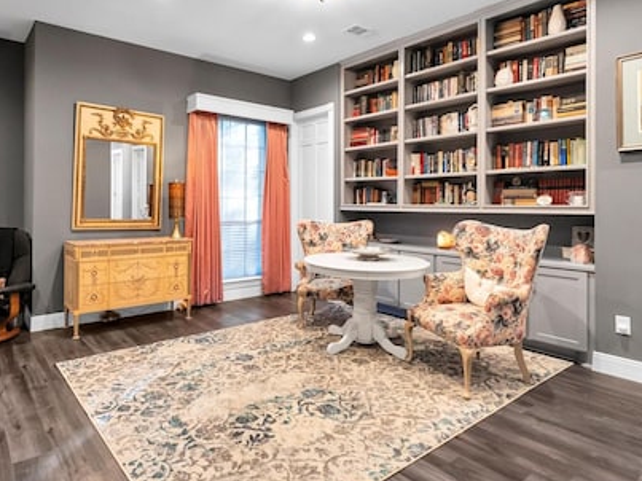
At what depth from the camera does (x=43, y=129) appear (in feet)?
11.7

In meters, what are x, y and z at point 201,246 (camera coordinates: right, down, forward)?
(-1.42, 0.06, 4.79)

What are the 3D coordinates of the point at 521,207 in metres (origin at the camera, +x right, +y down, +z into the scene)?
(1.63, -0.28, 3.79)

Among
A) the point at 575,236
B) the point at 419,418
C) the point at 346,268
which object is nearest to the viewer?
the point at 419,418

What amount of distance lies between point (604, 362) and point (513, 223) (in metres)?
1.34

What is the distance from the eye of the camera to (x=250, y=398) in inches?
99.7

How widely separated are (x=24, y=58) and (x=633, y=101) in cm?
522

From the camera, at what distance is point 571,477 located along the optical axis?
2044 mm

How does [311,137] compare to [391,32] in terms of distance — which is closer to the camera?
[391,32]

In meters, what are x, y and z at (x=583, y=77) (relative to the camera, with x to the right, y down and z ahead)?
(1.96, -1.26, 3.49)

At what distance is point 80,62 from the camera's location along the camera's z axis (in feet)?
12.3

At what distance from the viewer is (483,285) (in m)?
3.25

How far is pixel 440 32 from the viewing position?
13.5 feet

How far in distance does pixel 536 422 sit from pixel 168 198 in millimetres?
3759

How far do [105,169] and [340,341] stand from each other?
9.28ft

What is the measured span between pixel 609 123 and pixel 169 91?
3958 mm

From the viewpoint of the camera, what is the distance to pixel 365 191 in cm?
513

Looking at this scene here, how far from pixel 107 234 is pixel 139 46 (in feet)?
6.61

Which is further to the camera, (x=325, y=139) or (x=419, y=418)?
(x=325, y=139)

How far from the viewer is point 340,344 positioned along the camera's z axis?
340 cm

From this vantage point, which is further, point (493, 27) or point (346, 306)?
point (346, 306)

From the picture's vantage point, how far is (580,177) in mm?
3707

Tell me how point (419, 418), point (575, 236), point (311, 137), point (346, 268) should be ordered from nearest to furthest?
point (419, 418) → point (346, 268) → point (575, 236) → point (311, 137)
